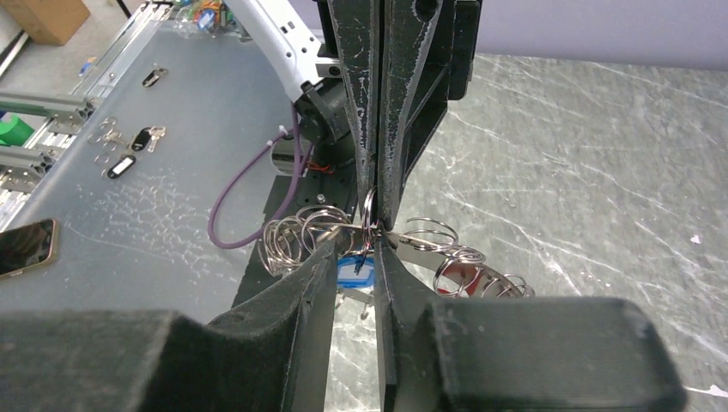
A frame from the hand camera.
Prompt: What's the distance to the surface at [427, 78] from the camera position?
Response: Depth: 16.3 centimeters.

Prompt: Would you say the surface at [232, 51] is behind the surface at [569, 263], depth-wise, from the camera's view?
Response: yes

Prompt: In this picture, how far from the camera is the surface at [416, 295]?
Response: The surface at [416, 295] sits about 8.9 centimeters away.

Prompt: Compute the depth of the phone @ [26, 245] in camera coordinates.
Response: The depth is 51.6 centimeters.

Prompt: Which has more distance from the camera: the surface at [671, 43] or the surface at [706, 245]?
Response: The farther one is the surface at [671, 43].

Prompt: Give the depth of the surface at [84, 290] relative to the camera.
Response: Depth: 48.4 centimeters.

